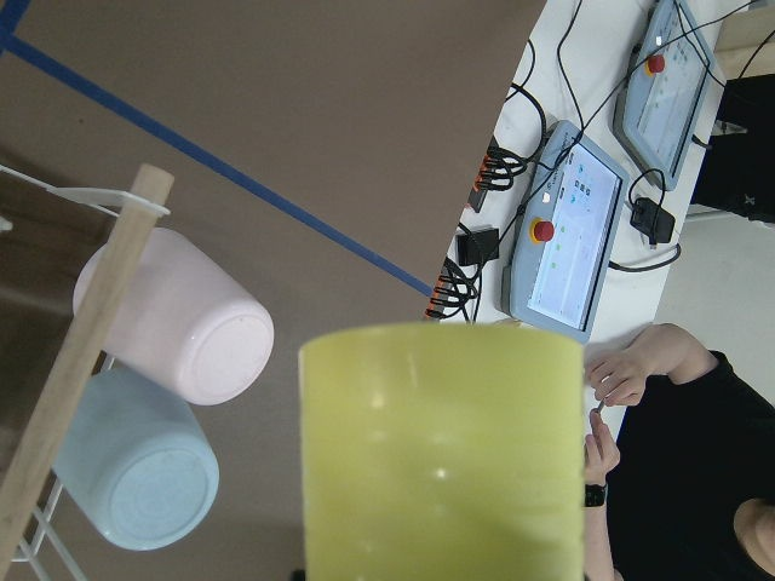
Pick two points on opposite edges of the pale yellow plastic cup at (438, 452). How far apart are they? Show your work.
Physical size ~ 5.2 cm
Edge pixels: (303, 452), (581, 452)
Size in pixels = 581 - 303 = 278 px
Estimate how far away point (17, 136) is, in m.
0.336
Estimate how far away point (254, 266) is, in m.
0.445
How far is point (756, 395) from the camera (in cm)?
112.0
